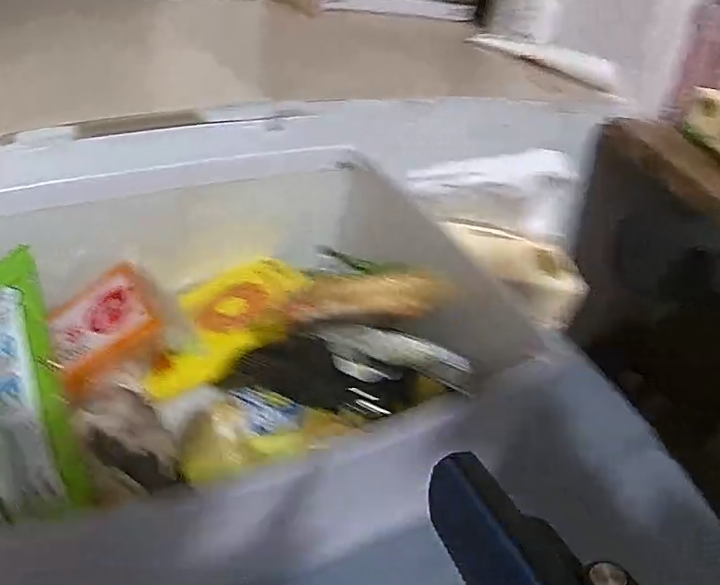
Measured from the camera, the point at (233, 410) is 24.8 cm away.
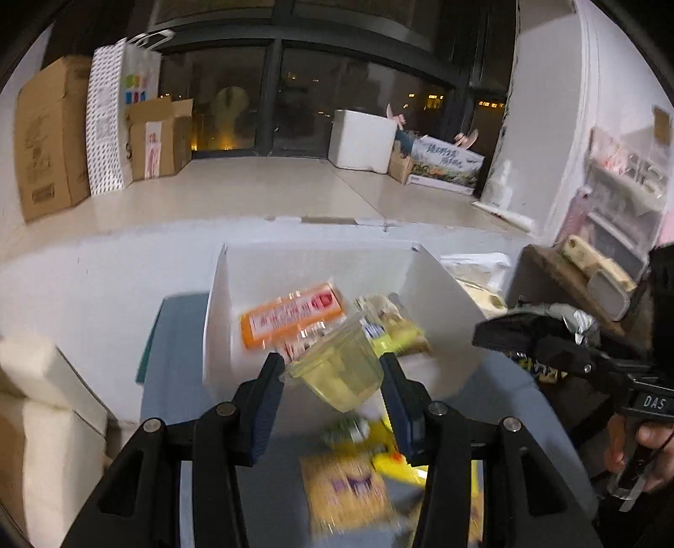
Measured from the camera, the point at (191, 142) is 66.3 cm away.
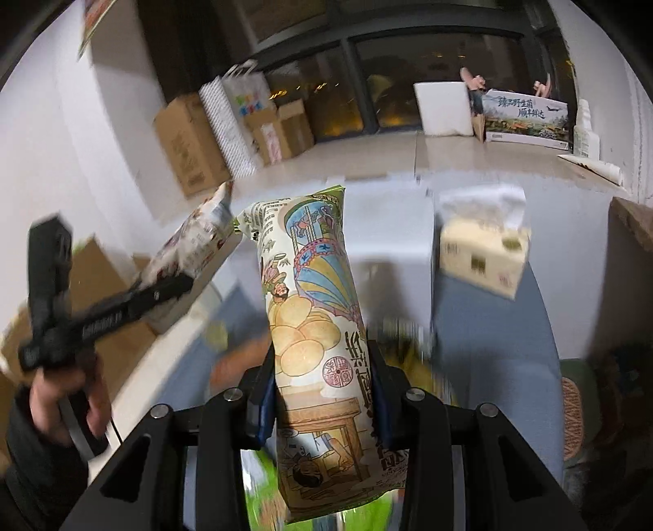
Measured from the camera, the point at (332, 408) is 7.9 cm away.
